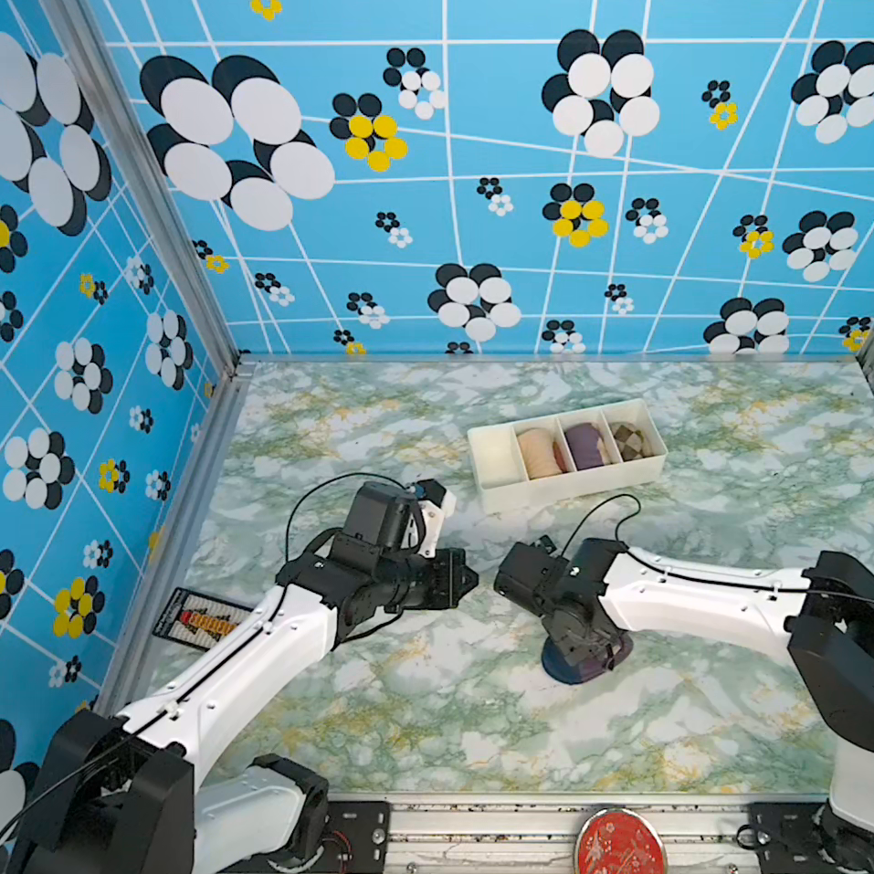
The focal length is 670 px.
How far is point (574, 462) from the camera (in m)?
1.003
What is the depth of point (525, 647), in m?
0.892
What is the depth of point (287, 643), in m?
0.537
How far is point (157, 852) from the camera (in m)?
0.405
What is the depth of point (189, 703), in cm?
46.2
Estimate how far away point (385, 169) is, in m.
0.997
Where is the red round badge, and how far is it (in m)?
(621, 863), 0.706 m
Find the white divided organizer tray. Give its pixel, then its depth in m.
(533, 452), 1.022 m
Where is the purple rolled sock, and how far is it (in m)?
(583, 438), 1.048 m
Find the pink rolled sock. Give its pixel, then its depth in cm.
(542, 458), 101.7 cm
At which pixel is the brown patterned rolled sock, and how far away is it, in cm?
(628, 437), 104.8 cm
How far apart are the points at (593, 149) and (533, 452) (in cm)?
44.9
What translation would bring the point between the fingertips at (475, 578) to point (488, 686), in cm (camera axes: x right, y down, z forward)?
1.5, 14.4, 2.3
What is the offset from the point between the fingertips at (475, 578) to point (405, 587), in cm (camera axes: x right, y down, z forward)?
-6.8, -2.1, -12.8
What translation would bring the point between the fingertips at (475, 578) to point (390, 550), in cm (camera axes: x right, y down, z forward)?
-7.9, -6.6, -15.5
